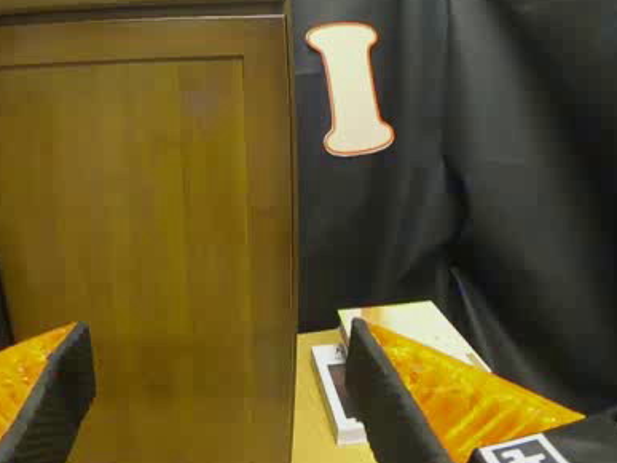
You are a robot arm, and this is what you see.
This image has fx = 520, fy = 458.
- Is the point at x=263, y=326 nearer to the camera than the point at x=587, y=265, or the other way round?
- The point at x=263, y=326
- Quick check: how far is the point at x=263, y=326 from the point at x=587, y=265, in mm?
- 737mm
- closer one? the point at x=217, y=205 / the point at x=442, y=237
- The point at x=217, y=205
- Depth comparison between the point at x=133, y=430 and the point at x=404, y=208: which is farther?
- The point at x=404, y=208
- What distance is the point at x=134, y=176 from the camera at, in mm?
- 346mm
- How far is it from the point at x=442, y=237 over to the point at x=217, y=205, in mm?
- 888mm
